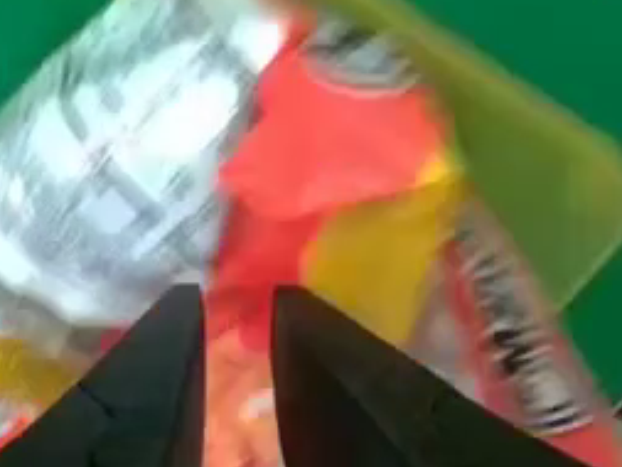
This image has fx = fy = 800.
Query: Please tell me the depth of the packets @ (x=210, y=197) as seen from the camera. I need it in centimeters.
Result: Close to 13.3 centimeters.
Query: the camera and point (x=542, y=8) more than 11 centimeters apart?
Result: Yes
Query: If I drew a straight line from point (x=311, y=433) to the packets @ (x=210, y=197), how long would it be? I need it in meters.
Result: roughly 0.054 meters
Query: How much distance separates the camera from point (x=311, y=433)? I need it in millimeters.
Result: 89 millimeters, roughly.
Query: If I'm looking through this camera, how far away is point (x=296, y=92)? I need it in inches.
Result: The camera is 5.4 inches from point (x=296, y=92).
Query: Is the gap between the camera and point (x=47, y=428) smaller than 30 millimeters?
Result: No
